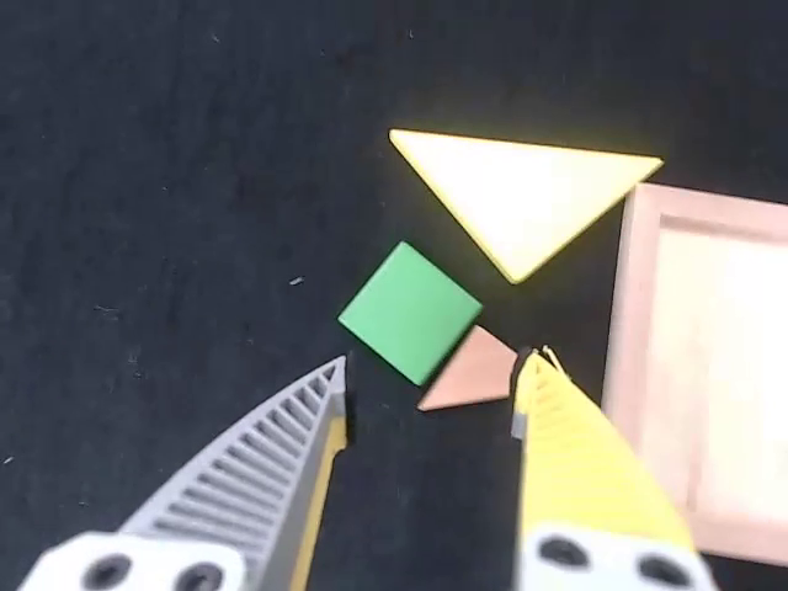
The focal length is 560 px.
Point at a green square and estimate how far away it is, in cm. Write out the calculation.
Pixel: (409, 312)
Endpoints: (368, 278), (452, 347)
Span in the image = sqrt((452 - 368)^2 + (347 - 278)^2) = 109 px
Physical span ≈ 3.6 cm
Depth = focal length * physical span / span in the image = 560 * 3.6 / 109 = 18.5 cm
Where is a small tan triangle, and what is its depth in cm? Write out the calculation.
Pixel: (474, 373)
Endpoints: (446, 364), (494, 399)
Span in the image = sqrt((494 - 446)^2 + (399 - 364)^2) = 59 px
Physical span ≈ 2.0 cm
Depth = focal length * physical span / span in the image = 560 * 2.0 / 59 = 19.0 cm
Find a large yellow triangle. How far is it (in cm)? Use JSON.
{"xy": [523, 198], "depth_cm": 19.2}
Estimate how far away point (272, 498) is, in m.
0.09
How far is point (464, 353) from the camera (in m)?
0.19
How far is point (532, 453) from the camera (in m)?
0.10
